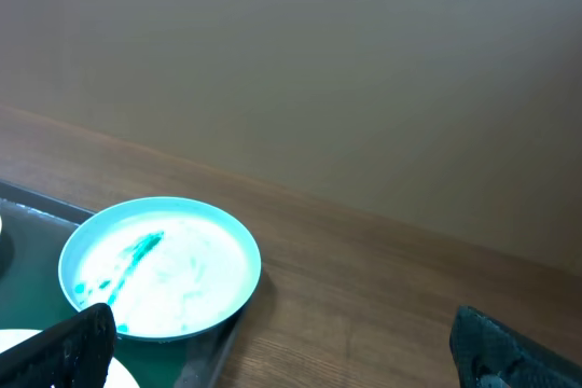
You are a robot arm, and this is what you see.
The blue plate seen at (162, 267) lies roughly 28 centimetres from the fingertips.
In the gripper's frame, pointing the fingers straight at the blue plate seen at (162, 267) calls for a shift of 12 centimetres left and 14 centimetres down.
